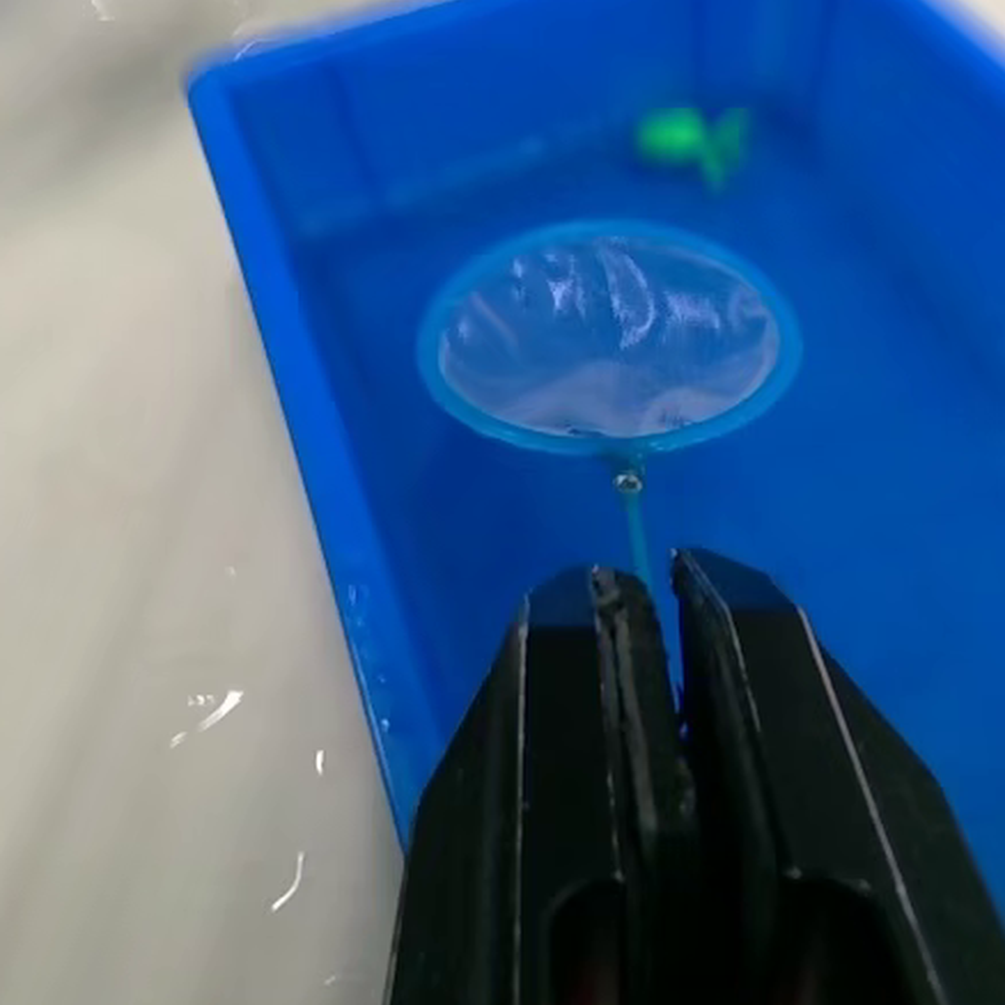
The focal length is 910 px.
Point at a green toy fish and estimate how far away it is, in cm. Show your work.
Location: (675, 138)
Endpoints: (639, 149), (744, 149)
Apparent size = 744 - 639 = 105 px
True size: about 3.6 cm
Distance from the camera = focal length * true size / apparent size = 910 * 3.6 / 105 = 31.2 cm
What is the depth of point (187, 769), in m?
0.235
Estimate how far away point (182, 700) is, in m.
0.246
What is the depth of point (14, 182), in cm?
38.9
